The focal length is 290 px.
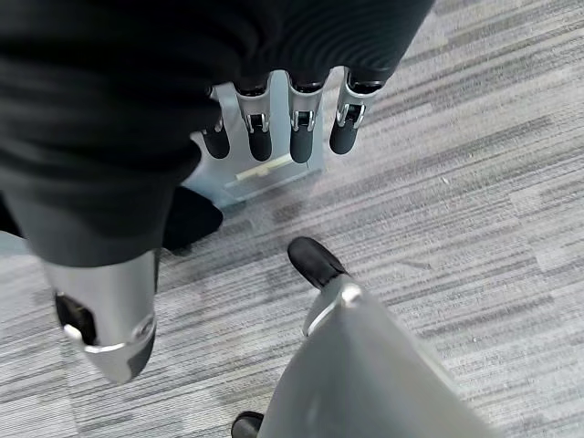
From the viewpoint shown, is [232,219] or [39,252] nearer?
[39,252]

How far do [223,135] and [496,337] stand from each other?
0.551 metres

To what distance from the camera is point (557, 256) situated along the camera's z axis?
0.464m

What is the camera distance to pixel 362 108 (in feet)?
0.433

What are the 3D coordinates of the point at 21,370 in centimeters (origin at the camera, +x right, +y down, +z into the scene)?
(-51.3, 27.8, 57.1)

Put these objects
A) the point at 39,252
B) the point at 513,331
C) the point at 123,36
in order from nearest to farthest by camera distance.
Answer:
the point at 123,36, the point at 39,252, the point at 513,331

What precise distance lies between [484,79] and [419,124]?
128 millimetres

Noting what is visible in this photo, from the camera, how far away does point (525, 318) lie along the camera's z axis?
468 mm

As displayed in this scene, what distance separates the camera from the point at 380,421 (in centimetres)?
12.9

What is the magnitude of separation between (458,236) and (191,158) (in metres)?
0.521

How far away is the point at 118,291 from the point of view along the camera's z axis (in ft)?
0.268

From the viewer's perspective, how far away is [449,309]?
47.9 cm

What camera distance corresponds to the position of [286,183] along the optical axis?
1.721 feet

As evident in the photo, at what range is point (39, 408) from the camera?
561 millimetres

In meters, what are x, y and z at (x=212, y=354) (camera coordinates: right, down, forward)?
(-0.119, 0.222, 0.523)

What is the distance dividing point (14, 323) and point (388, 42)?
0.789 m

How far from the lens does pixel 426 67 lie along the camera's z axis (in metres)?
0.502

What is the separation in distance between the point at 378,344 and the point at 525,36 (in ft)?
2.015

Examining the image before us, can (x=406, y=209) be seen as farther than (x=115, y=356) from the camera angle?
Yes

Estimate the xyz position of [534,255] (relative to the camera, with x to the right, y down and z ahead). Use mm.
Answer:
(418, 37, 467)

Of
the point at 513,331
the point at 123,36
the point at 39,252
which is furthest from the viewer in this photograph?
the point at 513,331

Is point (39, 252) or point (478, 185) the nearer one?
point (39, 252)

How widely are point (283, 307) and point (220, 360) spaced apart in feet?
0.492
